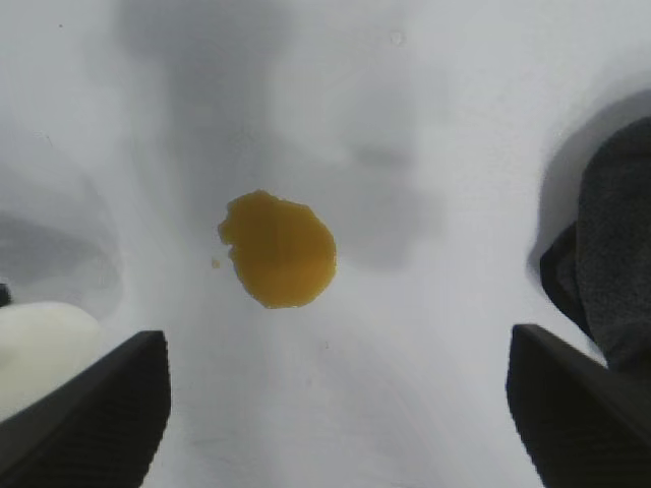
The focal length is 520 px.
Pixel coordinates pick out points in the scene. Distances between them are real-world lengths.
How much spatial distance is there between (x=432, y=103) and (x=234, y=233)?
4.59 inches

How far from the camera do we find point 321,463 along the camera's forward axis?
0.264 metres

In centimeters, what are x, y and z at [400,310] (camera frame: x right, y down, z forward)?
(3.4, 3.7, 24.7)

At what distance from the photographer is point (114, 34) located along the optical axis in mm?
279

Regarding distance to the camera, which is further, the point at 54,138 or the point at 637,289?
the point at 54,138

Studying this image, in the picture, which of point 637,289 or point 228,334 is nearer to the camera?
point 637,289

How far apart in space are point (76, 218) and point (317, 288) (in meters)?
0.145

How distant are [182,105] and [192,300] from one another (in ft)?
0.336

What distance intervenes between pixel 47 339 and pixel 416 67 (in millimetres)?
251

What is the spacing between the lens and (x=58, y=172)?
0.970 ft

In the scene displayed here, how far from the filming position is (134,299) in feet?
0.946

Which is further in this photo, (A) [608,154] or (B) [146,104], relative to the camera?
(B) [146,104]

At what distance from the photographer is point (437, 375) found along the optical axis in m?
0.245

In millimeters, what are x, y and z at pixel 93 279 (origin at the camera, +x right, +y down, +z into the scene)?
(-132, 26, 295)

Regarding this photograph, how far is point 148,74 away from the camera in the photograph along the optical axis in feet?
0.904

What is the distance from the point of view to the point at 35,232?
0.994 ft

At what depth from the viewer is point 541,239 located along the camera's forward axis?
0.227m

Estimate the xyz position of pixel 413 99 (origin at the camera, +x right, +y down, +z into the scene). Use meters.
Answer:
(0.038, -0.061, 0.237)

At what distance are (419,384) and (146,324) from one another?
149mm

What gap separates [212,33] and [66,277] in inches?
6.26

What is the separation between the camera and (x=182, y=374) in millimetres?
283
